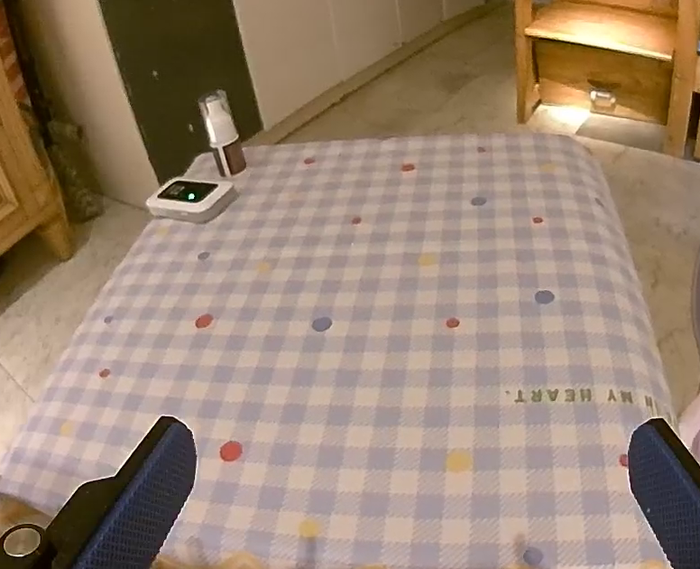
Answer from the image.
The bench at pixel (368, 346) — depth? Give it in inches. 15.0 inches
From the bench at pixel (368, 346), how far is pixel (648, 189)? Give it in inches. 42.2 inches
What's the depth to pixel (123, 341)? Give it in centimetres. 43.0 centimetres
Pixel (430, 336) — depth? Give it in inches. 14.9 inches
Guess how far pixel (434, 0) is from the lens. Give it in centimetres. 205.2 centimetres
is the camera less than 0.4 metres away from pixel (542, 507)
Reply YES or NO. YES
